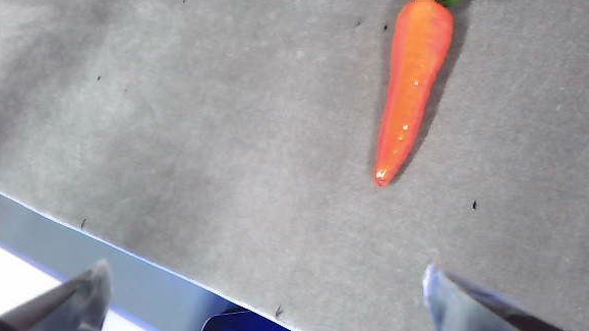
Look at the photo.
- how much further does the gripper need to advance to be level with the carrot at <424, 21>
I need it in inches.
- ~9.4 in.
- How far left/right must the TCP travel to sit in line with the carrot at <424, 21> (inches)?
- 4.4 in right.
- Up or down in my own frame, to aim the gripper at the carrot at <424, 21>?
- Up.
